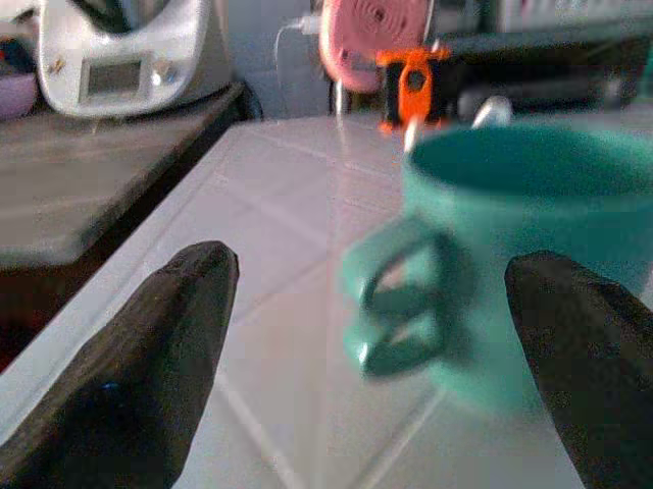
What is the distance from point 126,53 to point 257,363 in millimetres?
631

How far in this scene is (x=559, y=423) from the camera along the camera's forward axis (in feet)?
0.254

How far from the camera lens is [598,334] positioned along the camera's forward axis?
0.067m

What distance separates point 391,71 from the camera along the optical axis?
45.3cm

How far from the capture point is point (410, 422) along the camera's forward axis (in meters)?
0.154

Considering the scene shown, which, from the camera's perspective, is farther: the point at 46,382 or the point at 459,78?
the point at 459,78

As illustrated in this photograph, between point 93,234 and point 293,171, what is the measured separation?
18.3 centimetres

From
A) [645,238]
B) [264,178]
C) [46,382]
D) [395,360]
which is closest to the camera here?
[645,238]

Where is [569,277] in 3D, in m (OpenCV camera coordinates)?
(0.048, 0.008, 0.080)

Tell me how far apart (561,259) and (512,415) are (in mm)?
88

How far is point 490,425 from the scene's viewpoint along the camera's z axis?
0.489ft

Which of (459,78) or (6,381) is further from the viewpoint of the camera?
(459,78)

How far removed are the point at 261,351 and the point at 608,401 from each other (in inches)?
6.01

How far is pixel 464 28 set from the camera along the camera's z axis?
0.540 m

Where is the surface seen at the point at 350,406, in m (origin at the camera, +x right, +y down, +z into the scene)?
(0.010, 0.068, 0.162)

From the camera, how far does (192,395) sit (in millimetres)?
73

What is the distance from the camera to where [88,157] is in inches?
19.47

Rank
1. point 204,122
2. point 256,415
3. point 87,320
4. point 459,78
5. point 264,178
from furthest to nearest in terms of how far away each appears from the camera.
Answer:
point 204,122
point 459,78
point 264,178
point 87,320
point 256,415

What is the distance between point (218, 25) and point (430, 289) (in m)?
0.774

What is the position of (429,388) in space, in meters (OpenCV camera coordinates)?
(0.042, 0.062, 0.166)

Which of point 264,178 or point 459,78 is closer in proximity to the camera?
point 264,178

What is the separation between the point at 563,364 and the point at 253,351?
14.6 centimetres

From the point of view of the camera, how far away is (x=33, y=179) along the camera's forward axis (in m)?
0.446
